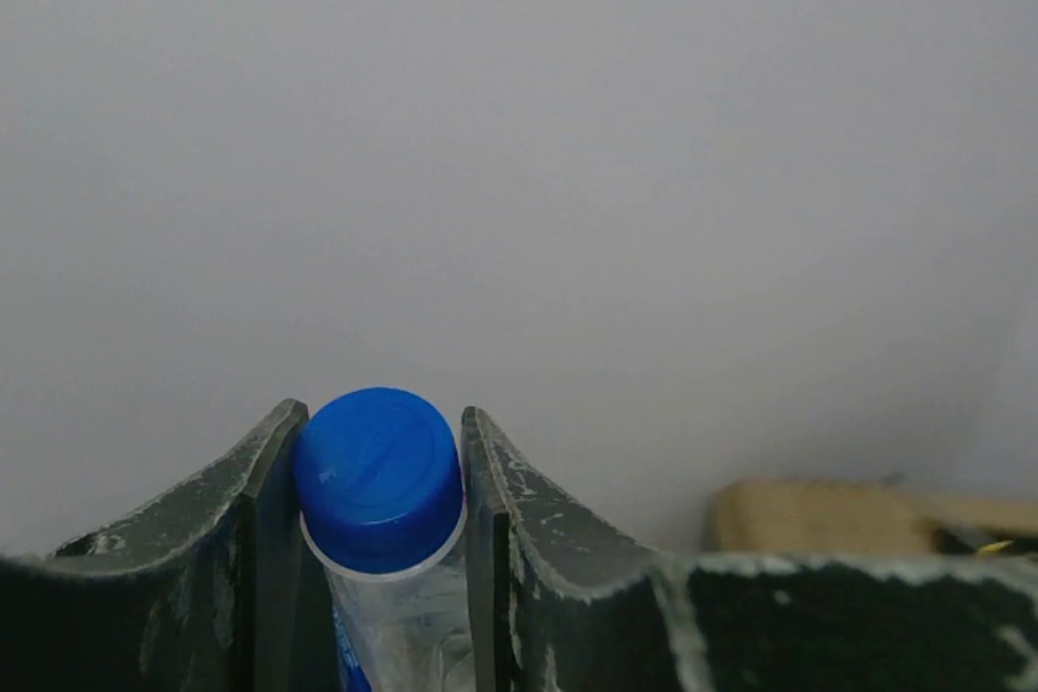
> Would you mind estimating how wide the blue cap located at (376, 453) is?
2.7 cm
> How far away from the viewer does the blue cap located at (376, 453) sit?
11.9 cm
